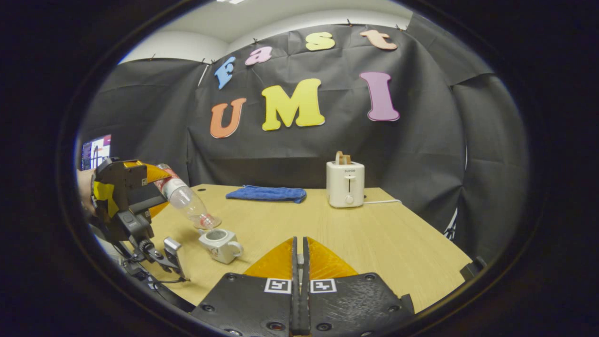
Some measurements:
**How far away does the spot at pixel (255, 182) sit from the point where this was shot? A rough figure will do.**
Approx. 86 cm

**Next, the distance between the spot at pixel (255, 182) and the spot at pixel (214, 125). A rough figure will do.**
Approx. 60 cm

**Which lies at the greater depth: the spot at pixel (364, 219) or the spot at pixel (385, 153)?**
The spot at pixel (385, 153)

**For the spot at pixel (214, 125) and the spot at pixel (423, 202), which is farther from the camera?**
The spot at pixel (214, 125)

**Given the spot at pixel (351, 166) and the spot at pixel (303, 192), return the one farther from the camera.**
The spot at pixel (303, 192)

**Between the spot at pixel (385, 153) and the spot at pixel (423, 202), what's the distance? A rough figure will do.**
Approx. 36 cm

